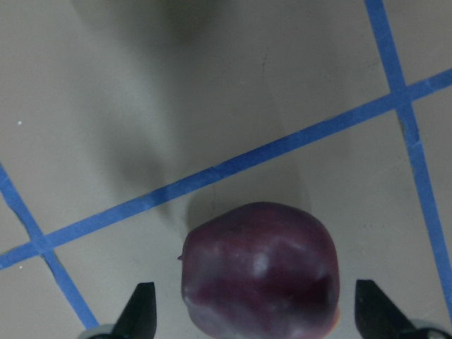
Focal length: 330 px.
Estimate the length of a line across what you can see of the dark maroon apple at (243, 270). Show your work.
Actual span ≈ 8.0 cm
Edges: (182, 270), (337, 270)
Span in pixels = 337 - 182 = 155 px
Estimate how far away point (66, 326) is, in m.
0.22
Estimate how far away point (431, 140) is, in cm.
20.4
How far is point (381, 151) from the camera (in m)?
0.20
